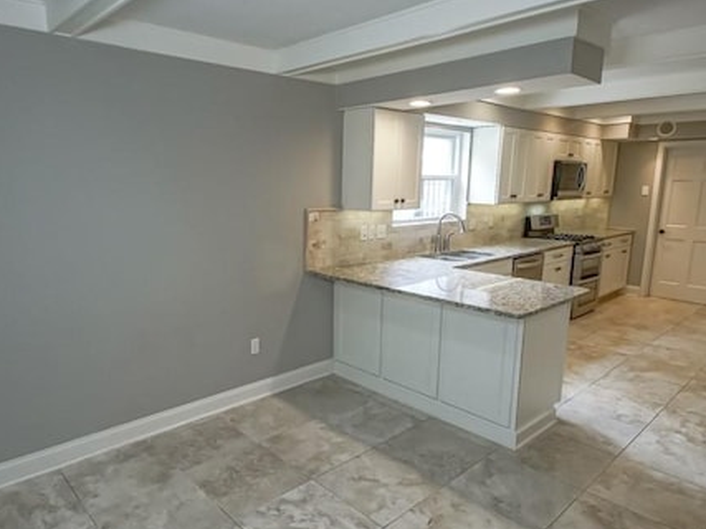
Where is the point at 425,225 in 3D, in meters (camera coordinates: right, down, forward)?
(0.70, -0.38, 5.04)

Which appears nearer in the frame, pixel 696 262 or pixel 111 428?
pixel 111 428

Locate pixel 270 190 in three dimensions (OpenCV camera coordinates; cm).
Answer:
(-62, -54, 365)

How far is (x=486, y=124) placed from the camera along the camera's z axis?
17.0 feet

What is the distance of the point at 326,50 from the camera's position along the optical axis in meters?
3.15

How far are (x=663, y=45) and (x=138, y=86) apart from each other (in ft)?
10.7

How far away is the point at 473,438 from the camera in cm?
337

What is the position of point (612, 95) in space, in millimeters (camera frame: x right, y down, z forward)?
(2353, -1549, 4830)

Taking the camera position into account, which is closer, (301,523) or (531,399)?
(301,523)

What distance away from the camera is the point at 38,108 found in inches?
98.4

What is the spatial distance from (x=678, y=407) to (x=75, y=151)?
14.9 feet

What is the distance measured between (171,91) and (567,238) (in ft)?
16.5

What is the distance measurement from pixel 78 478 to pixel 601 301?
663 cm

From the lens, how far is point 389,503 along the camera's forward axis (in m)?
2.66

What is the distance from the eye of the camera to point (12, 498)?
97.9 inches

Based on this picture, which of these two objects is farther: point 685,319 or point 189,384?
point 685,319

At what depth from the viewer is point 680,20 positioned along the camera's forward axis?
2.85 m

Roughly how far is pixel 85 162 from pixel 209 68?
1.02m

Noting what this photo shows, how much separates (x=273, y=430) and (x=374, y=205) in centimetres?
189

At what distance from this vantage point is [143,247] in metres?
3.00

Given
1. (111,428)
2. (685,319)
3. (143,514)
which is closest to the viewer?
(143,514)

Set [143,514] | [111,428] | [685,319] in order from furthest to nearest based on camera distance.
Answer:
[685,319] > [111,428] > [143,514]

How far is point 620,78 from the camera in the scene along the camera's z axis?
466 cm
